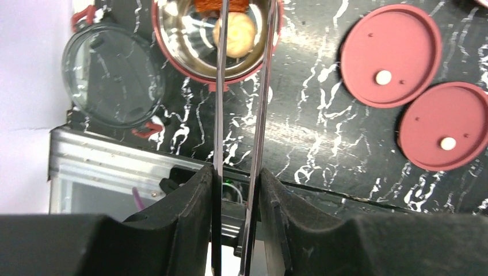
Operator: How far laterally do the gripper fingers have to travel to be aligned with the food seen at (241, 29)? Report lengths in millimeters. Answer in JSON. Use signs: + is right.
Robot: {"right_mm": 5}
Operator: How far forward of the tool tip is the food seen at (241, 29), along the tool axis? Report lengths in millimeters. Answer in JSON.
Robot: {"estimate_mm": 238}
